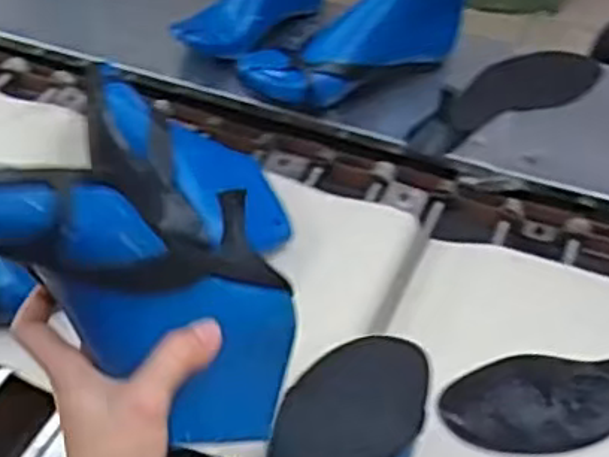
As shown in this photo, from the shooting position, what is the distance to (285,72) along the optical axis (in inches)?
34.02

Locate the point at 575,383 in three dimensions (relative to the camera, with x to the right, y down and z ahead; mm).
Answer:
(219, 125, 706)

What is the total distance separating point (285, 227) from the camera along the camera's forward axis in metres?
0.798

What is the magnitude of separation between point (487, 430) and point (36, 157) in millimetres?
512

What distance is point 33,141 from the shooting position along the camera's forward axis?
2.974 ft

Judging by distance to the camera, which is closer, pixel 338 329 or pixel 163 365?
pixel 163 365

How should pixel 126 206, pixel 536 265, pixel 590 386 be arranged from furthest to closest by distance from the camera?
pixel 536 265, pixel 590 386, pixel 126 206

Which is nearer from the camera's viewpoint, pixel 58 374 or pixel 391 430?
pixel 58 374

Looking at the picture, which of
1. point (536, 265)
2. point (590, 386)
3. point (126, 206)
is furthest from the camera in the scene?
point (536, 265)

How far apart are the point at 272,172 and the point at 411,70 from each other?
0.719ft

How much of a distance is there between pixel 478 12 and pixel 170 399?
2.307 m

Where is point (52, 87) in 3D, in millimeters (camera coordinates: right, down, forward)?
(-294, -165, 1010)

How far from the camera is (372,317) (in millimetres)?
764

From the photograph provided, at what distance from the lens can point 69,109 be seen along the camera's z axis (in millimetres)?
978

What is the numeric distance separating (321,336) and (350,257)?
0.330 ft

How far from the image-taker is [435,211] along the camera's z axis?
2.843 feet

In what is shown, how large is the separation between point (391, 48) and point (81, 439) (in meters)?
0.611

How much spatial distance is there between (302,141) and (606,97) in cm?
34.5

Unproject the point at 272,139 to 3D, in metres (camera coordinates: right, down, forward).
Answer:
(-0.035, -0.096, 0.936)

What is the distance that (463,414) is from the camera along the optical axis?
0.685 metres

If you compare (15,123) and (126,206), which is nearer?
(126,206)

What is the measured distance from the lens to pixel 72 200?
1.258 ft

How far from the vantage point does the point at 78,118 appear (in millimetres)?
939
